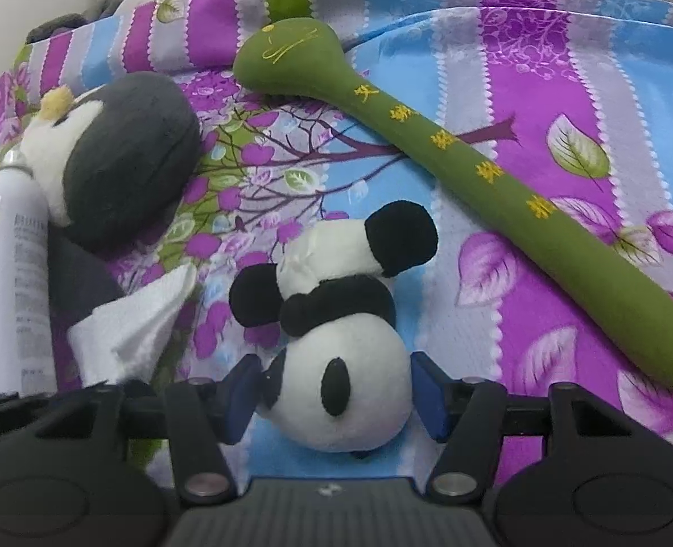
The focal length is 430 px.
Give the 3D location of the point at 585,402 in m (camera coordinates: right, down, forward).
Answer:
(0.059, 0.030, 0.084)

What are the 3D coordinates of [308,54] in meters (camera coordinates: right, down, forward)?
(-0.022, -0.179, 0.313)

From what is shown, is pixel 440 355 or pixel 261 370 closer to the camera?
pixel 261 370

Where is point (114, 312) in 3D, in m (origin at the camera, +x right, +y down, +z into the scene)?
(-0.123, 0.022, 0.211)

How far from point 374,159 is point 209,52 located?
0.267m

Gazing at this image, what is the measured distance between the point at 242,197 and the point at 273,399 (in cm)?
17.8

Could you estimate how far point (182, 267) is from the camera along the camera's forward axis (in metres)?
0.228

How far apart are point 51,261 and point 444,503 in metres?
0.281

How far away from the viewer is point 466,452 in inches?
2.83

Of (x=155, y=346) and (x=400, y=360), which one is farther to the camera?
(x=155, y=346)

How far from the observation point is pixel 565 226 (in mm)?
187

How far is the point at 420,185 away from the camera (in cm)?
25.3

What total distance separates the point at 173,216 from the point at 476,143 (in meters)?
0.214

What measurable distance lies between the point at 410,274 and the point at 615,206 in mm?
131

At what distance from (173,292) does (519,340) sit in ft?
0.586

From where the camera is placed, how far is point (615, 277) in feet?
0.548

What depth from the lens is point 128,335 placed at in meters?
0.200

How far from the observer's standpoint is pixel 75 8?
114.5 centimetres

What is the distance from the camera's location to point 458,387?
10.7 cm

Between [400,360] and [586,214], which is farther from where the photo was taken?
[586,214]

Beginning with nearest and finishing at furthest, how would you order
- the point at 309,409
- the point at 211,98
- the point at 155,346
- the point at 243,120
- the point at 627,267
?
the point at 309,409
the point at 627,267
the point at 155,346
the point at 243,120
the point at 211,98

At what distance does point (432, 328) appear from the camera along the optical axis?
0.201 m

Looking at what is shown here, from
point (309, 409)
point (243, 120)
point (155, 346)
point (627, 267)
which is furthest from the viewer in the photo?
point (243, 120)
